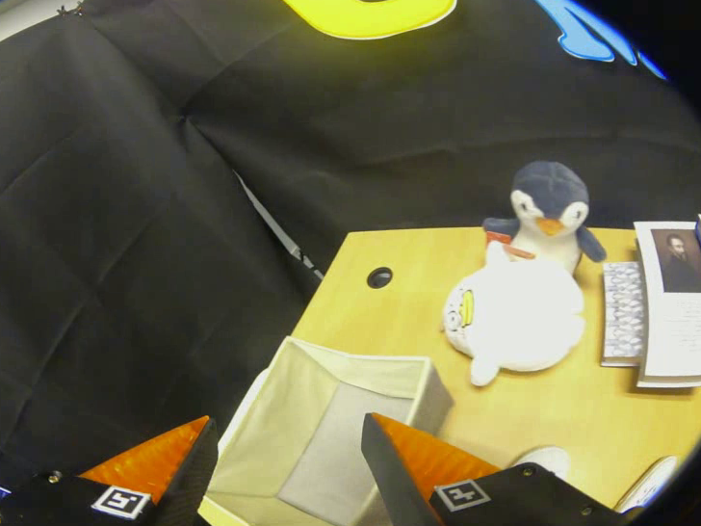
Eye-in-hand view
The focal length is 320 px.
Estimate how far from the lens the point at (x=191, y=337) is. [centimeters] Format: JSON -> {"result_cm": 79.5}
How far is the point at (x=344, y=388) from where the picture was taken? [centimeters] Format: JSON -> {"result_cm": 44.1}
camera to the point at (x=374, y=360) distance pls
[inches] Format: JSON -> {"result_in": 12.2}
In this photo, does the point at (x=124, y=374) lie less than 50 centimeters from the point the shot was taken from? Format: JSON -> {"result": false}
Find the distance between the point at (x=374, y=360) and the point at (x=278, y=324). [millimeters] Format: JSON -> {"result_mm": 787}
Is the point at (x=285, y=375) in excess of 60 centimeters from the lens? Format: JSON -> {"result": false}
